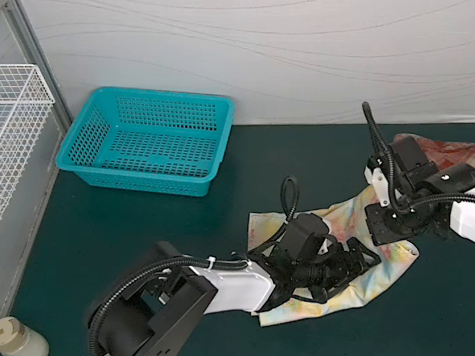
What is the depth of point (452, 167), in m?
0.642
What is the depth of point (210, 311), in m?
0.524
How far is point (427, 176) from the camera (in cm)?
68.0
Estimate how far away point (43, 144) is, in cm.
116.7
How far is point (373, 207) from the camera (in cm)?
78.5
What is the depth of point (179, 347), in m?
0.512
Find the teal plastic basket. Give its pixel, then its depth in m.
(144, 141), 1.205 m
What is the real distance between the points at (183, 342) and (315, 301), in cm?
38.4
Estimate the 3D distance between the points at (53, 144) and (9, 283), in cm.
33.9
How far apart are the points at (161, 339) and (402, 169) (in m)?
0.389
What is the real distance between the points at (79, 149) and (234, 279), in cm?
65.6
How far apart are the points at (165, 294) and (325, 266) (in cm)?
33.4
